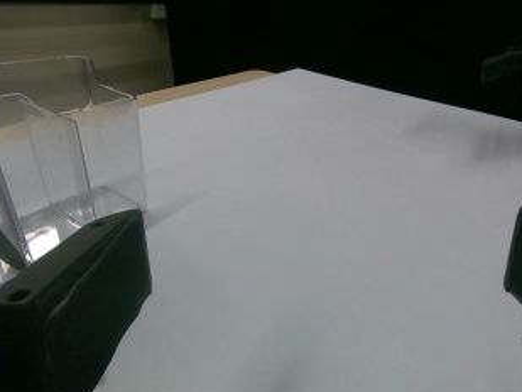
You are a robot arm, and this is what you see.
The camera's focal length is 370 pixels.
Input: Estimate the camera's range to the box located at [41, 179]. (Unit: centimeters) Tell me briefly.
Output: Roughly 20.5 cm.
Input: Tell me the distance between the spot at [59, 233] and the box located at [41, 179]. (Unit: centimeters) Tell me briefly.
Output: Just about 3.8 cm.
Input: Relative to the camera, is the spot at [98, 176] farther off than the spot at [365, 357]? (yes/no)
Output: Yes
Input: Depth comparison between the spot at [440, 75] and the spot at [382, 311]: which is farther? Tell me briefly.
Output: The spot at [440, 75] is the more distant one.
